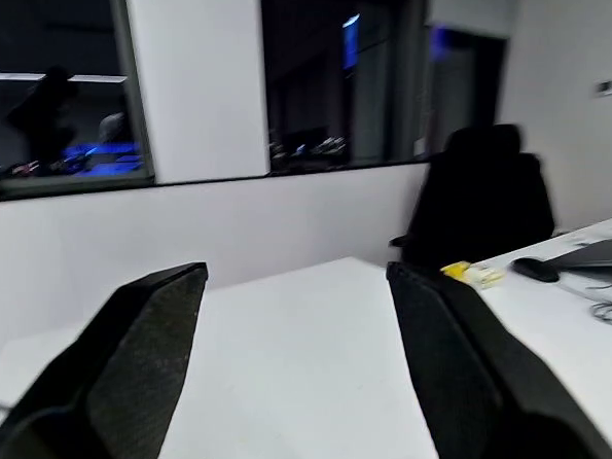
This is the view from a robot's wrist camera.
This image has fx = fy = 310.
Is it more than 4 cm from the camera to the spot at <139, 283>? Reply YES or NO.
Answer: YES
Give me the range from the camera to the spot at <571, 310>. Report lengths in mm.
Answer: The camera is separated from the spot at <571, 310> by 543 mm.
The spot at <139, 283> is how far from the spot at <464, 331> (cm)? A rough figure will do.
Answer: The actual distance between the spot at <464, 331> and the spot at <139, 283> is close to 7 cm.
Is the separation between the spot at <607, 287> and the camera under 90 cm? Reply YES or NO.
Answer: YES
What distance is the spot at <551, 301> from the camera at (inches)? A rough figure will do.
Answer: The z-distance from the camera to the spot at <551, 301> is 23 in.
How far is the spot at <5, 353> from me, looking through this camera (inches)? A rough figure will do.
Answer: In camera coordinates, the spot at <5, 353> has a depth of 21 in.
